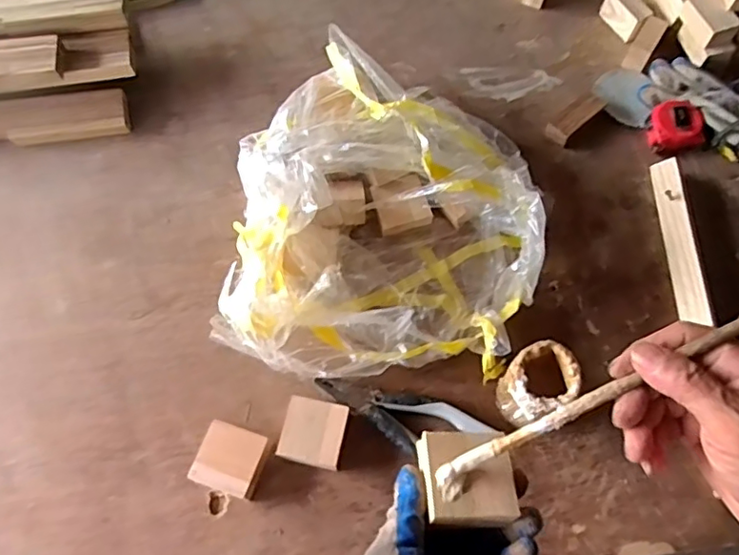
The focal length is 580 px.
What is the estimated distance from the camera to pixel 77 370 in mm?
633

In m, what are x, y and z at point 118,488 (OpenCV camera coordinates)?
(-0.250, 0.210, 0.580)

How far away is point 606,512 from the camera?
579 millimetres

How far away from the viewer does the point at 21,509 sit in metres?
0.570

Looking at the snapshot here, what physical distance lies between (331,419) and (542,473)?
0.219 metres

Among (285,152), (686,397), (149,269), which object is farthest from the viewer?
(149,269)

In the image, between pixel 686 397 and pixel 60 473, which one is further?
pixel 60 473

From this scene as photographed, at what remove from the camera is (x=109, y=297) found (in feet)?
2.185

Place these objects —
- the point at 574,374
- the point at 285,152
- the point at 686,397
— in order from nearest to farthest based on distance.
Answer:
1. the point at 686,397
2. the point at 574,374
3. the point at 285,152

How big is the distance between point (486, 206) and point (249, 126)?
1.084 ft

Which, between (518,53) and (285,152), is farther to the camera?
(518,53)

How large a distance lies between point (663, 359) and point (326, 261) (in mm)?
378

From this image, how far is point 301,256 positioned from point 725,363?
408mm

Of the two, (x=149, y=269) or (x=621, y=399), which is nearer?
(x=621, y=399)

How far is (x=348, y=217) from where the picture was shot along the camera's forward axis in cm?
65.8

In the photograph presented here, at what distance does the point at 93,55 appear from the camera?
72.5 cm

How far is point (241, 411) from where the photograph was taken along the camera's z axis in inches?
24.39

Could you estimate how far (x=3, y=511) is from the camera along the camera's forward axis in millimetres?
570

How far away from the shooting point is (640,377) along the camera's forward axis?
1.177ft

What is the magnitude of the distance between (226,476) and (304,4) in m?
0.650

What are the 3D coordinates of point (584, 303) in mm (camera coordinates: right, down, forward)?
(247, 30, 669)

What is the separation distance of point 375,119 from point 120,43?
35.7 centimetres

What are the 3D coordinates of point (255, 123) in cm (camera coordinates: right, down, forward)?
(-14.9, -20.1, 76.3)
